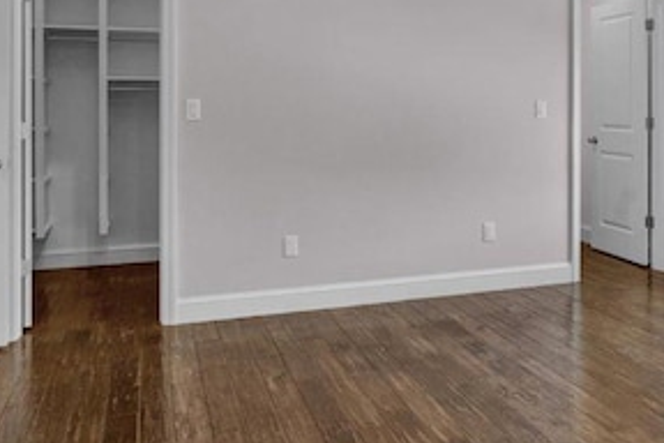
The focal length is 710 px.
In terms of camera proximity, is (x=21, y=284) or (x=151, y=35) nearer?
(x=21, y=284)

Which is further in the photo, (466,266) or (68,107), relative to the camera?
(68,107)

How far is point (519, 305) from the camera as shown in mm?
4472

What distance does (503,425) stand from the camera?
2.84 meters

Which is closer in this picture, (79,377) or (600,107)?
(79,377)

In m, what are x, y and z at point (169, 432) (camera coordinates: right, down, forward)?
(-0.60, 0.79, 2.93)

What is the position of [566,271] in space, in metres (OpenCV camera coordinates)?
(1.67, 0.34, 4.96)

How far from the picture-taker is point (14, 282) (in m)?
3.98

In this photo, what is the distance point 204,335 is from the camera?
4105 millimetres

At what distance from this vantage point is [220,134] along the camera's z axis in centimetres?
422

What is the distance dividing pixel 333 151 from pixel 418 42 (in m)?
0.90

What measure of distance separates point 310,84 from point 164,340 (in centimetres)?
166

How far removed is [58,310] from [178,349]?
47.3 inches

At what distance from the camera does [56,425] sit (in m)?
3.04

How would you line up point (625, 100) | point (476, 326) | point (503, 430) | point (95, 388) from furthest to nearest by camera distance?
point (625, 100), point (476, 326), point (95, 388), point (503, 430)

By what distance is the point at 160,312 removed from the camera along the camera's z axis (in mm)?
4446

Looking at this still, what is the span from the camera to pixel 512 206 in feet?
15.8

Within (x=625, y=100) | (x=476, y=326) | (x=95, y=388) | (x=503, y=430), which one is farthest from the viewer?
(x=625, y=100)

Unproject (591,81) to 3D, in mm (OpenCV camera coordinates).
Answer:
(2249, -1205, 5846)

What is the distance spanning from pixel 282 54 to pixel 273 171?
71 cm

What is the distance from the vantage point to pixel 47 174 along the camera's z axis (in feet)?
19.0

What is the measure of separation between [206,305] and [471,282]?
171 cm

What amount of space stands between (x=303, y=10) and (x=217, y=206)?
127cm
